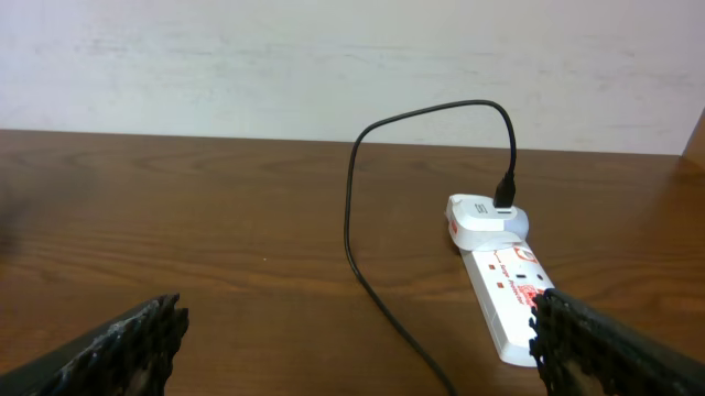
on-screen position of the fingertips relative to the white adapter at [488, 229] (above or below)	below
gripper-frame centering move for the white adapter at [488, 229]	right by 12.6 cm and down by 9.2 cm
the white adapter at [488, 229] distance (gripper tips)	26.5 cm
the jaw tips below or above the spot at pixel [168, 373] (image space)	above
